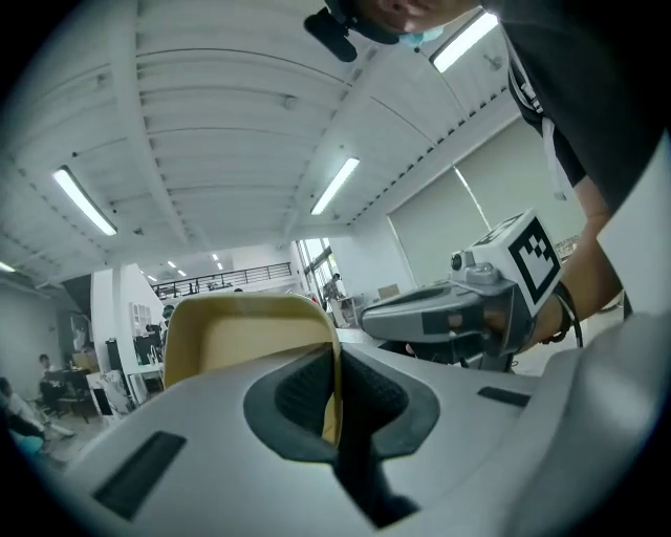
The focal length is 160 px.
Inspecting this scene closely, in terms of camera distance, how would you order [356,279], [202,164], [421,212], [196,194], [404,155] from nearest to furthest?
[202,164], [196,194], [404,155], [421,212], [356,279]

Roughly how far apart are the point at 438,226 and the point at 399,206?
3.209 ft

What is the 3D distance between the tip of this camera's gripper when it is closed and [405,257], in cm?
387.0

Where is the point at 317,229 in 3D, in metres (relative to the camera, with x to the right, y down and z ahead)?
(-0.496, -1.019, 4.069)

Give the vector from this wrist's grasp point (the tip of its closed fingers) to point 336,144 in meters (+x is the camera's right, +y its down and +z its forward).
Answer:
(-0.008, -1.772, 1.757)

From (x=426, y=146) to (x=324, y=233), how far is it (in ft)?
10.012

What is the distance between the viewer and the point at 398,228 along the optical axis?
360.5 centimetres

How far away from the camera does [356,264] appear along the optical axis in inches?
186.74

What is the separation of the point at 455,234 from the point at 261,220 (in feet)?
12.948

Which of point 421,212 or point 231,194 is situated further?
point 421,212

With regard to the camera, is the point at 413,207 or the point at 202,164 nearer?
the point at 202,164

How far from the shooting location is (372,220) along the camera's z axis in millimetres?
3970

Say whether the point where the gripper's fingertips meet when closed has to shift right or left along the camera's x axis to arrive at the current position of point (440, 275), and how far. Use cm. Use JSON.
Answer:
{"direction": "right", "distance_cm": 226.9}

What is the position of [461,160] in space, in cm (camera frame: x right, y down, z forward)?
(237.4, -202.1, 217.1)

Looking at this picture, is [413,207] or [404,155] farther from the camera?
[413,207]

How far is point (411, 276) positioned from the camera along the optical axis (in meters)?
3.552

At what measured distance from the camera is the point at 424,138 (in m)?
2.049

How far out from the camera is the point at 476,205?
88.47 inches

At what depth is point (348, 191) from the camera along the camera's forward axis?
3.076 metres

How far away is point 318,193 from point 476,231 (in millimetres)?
3107

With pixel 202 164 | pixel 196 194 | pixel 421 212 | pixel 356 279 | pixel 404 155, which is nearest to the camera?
pixel 202 164

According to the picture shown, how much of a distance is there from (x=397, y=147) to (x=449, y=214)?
1636mm

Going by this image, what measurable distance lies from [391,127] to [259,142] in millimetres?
1803

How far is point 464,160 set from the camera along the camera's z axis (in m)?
2.137

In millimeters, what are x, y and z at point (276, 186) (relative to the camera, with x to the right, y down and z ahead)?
(-962, -1318, 2294)

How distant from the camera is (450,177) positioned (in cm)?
245.9
